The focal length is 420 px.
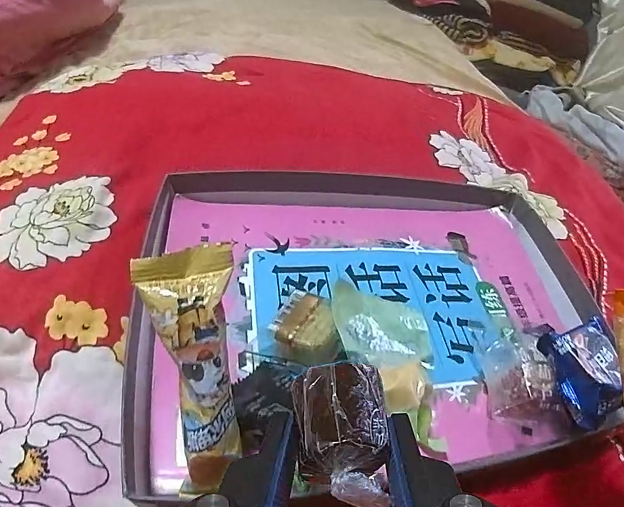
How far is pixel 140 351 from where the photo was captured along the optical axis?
0.202 meters

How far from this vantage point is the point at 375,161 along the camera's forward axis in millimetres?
409

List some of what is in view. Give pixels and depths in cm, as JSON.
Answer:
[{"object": "brown wrapped cake", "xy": [338, 418], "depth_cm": 10.9}]

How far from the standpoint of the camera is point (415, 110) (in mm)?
531

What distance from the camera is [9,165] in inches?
12.59

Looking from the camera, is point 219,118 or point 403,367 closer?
point 403,367

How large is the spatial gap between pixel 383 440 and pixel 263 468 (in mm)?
35

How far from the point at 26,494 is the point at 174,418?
3.48 inches

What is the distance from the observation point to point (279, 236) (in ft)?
0.988

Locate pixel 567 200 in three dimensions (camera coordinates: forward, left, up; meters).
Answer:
(0.417, -0.291, 0.072)

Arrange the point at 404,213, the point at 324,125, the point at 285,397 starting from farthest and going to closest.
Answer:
the point at 324,125 → the point at 404,213 → the point at 285,397

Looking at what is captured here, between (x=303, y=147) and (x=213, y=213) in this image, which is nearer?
(x=213, y=213)

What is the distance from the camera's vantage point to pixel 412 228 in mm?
330

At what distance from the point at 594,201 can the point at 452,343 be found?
1.107 ft

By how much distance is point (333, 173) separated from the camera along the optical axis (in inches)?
12.68

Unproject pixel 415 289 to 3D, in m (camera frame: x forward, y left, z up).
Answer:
(0.280, -0.071, -0.024)

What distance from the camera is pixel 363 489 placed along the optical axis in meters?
0.103

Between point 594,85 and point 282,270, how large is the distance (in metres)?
1.745
